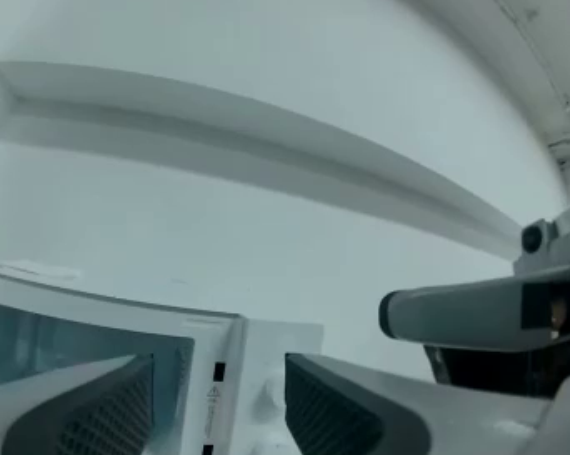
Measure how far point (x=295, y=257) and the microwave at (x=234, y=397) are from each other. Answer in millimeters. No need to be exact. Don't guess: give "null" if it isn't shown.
Around 506 mm.
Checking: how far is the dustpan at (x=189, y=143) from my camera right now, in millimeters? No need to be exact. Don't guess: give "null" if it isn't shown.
null
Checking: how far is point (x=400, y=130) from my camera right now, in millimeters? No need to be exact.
Around 807 mm.
